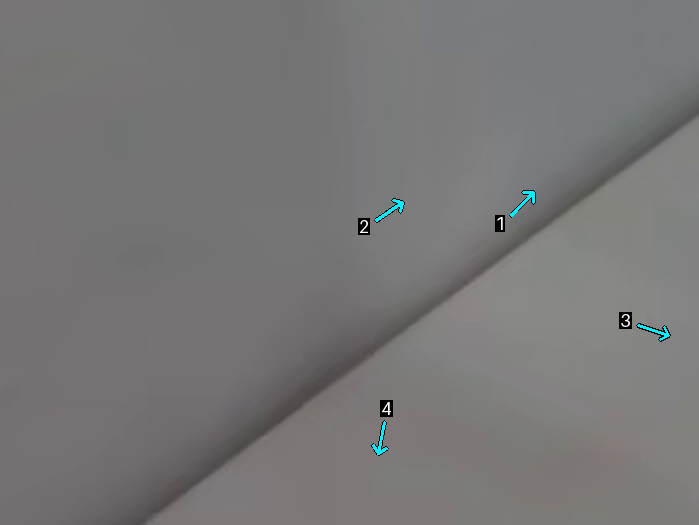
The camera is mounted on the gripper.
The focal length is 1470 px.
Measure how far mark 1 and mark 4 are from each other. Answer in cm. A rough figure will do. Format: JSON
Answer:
{"estimate_cm": 14}
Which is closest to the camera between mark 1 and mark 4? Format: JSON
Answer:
{"estimate": "mark 4"}
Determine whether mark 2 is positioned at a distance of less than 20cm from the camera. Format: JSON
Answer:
{"estimate": false}
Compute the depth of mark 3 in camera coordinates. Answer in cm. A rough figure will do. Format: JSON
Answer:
{"estimate_cm": 49}
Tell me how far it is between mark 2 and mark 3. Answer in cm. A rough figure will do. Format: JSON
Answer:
{"estimate_cm": 10}
